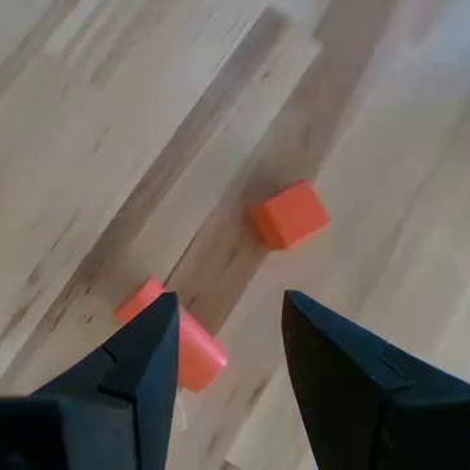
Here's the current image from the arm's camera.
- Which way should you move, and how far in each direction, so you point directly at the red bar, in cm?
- Jog 1.1 cm to the left and 8.2 cm down.
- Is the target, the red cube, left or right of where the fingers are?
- Should be right.
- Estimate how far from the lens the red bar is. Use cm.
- Its depth is about 22.7 cm.
